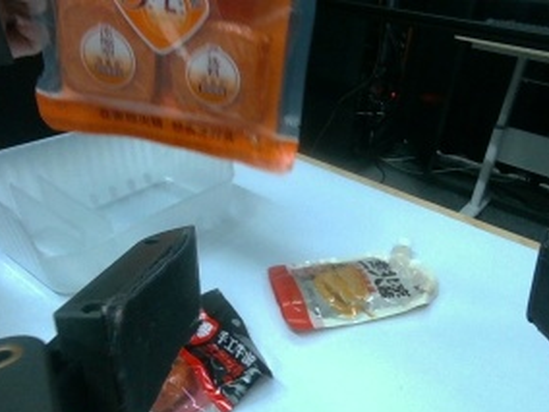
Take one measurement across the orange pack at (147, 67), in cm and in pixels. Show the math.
Actual size: about 16.2 cm
Opposite edges: (45, 54), (302, 87)
Size in the image = sqrt((302 - 45)^2 + (87 - 54)^2) = 259 px
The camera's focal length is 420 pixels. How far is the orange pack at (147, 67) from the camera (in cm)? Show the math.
Depth = focal length * actual size / size in the image = 420 * 16.2 / 259 = 26.3 cm
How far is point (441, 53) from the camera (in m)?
1.94
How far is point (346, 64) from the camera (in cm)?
165.3
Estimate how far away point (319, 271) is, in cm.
41.4
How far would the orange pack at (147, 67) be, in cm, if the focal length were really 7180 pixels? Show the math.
Depth = focal length * actual size / size in the image = 7180 * 16.2 / 259 = 449.1 cm
